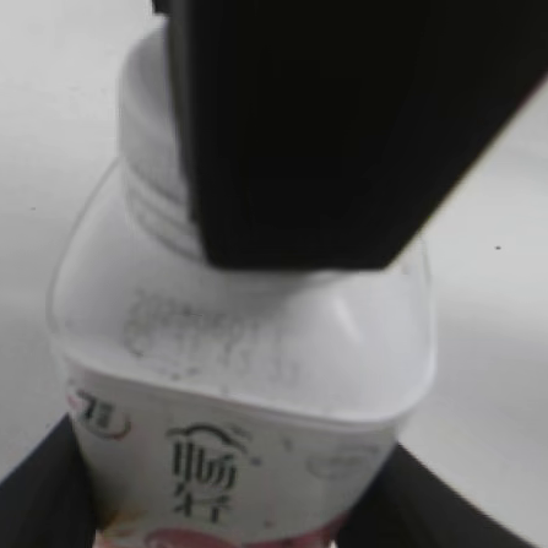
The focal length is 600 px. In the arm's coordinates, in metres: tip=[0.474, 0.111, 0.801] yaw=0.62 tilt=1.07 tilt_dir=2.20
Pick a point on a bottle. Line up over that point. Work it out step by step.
Bottle: at (240, 406)
Where the gripper would land: (213, 509)
Gap right in the image ~ 0.003 m
Gap up in the image ~ -0.020 m, ignoring height (the point only appears above the landing spot because of the viewpoint)
Image right, in the arm's axes = (cos(yaw), sin(yaw)) = (cos(0.62), sin(0.62)) = (0.814, 0.581)
Image up, in the arm's axes = (-sin(yaw), cos(yaw)) = (-0.581, 0.814)
Move = gap right * image right + gap up * image up = 0.003 * (0.814, 0.581) + (-0.020) * (-0.581, 0.814) = (0.014, -0.015) m
Goal = tip + move = (0.474, 0.111) + (0.014, -0.015) = (0.488, 0.096) m
Length of the move = sqrt(0.014**2 + (-0.015)**2) = 0.021 m
Lined up before moving (within 0.02 m)? 0.021 >= 0.02, so no
